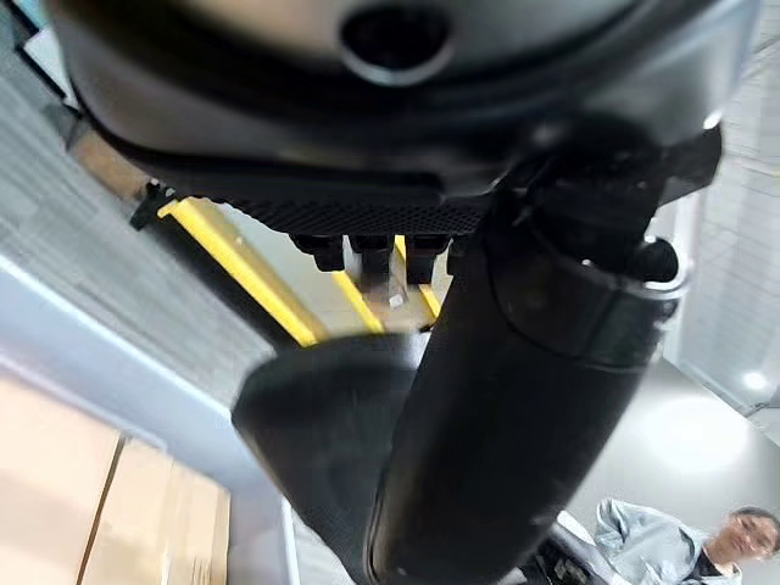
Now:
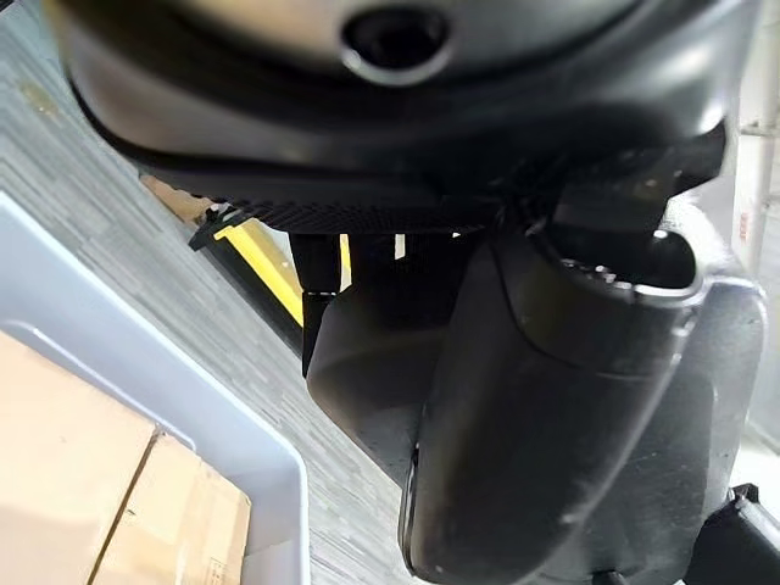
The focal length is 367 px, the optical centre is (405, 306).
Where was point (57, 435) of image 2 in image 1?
[17, 454]
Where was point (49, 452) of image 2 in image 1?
[11, 472]
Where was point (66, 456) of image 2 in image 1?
[29, 474]
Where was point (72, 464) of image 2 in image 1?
[37, 482]
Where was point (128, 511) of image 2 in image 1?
[104, 521]
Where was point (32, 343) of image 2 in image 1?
out of view
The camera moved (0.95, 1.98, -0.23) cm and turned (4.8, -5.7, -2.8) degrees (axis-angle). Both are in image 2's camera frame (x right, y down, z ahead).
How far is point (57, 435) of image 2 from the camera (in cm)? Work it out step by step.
Same point in image 1: (17, 454)
Lens distortion: small
Without the rotation = (17, 454) rotated by (-4.8, 5.7, 2.8) degrees = (69, 458)
Disparity in y = 458 - 435 = 23 px
Pixels from centre = 458 - 306 = 152 px
Depth = (focal length * move down - pixels from centre * move ahead) / disparity = (367 * 1.98 - 152 * (-0.23)) / 23 = (726.66 - (-34.96)) / 23 = 761.62 / 23 = 33.1 cm
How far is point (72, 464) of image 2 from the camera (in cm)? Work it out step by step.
Same point in image 1: (37, 482)
Lens distortion: small
Without the rotation = (37, 482) rotated by (-4.8, 5.7, 2.8) degrees = (83, 487)
Disparity in y = 487 - 464 = 23 px
Pixels from centre = 487 - 306 = 181 px
Depth = (focal length * move down - pixels from centre * move ahead) / disparity = (367 * 1.98 - 181 * (-0.23)) / 23 = (726.66 - (-41.63)) / 23 = 768.29 / 23 = 33.4 cm
